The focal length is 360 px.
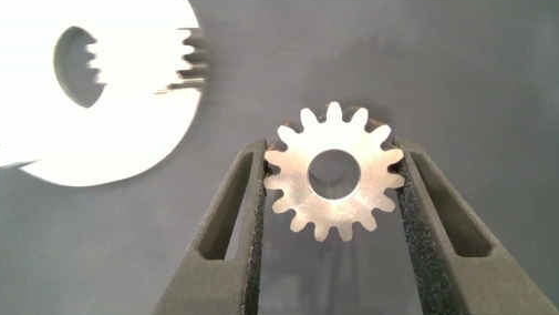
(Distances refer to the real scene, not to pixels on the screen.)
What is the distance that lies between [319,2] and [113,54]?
0.387ft

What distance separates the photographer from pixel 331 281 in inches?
8.41

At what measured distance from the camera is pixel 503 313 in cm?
6.2

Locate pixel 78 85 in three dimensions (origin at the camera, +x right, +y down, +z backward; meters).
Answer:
(-0.123, -0.044, -0.226)

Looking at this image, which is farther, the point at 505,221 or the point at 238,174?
the point at 505,221

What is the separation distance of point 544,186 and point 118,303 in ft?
0.875

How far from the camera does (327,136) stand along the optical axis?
104 mm

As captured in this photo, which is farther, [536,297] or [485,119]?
[485,119]

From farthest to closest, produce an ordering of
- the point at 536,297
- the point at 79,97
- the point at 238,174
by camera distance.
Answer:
the point at 79,97
the point at 238,174
the point at 536,297

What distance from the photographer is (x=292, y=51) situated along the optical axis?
203 millimetres

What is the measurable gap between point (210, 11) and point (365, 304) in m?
0.194

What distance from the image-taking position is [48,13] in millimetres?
218

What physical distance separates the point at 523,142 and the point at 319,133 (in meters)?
0.146

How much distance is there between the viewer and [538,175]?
0.616 ft

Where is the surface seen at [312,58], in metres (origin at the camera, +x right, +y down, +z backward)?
(0.019, -0.055, -0.202)

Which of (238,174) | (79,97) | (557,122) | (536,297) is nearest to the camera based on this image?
(536,297)

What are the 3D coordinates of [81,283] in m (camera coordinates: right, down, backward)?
(-0.131, 0.083, -0.240)

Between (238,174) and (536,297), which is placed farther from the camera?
(238,174)

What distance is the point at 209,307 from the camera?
67mm

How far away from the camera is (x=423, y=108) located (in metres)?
0.194

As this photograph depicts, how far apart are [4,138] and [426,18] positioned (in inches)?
10.28

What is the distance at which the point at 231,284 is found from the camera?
7.0cm
